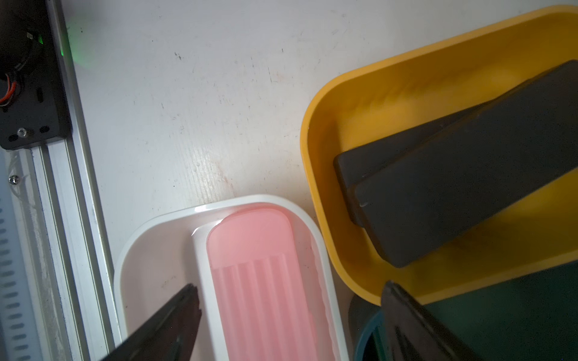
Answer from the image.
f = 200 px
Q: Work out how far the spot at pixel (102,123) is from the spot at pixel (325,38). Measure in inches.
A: Somewhere around 10.1 in.
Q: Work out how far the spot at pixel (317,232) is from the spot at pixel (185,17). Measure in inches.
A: Somewhere around 9.9 in.
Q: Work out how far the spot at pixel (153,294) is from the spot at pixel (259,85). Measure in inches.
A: Somewhere around 8.4 in.
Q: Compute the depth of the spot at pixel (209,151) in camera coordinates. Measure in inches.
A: Depth: 8.6 in.
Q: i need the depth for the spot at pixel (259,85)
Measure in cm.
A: Maybe 21.6 cm.
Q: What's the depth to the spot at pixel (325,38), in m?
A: 0.215 m, roughly.
